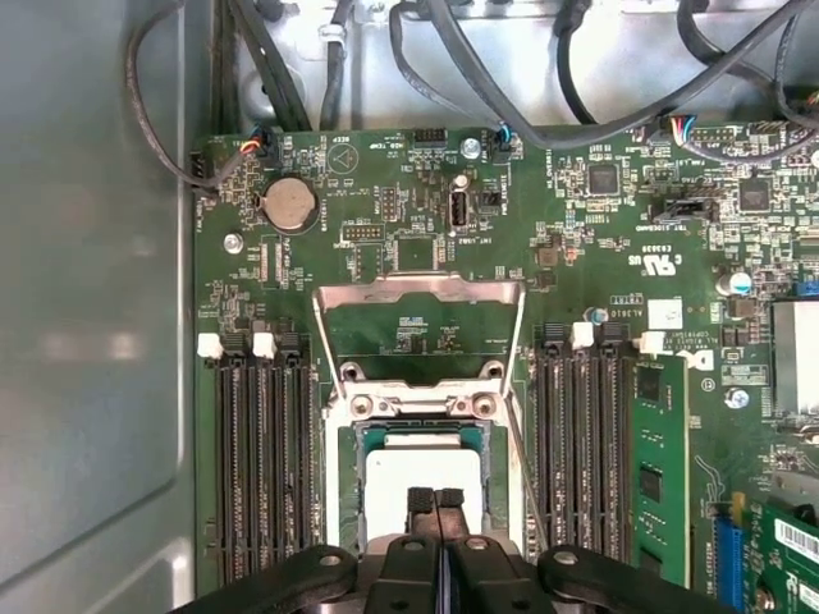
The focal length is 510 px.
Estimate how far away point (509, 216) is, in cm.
19.8
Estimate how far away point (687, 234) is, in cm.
19.5
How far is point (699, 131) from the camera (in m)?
0.196
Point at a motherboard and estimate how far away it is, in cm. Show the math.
Position in the image: (419, 299)
Edge pixels: (196, 370), (808, 370)
Apparent size = 808 − 196 = 612 px
True size ≈ 22.8 cm
Distance = focal length × true size / apparent size = 510 × 22.8 / 612 = 19.0 cm
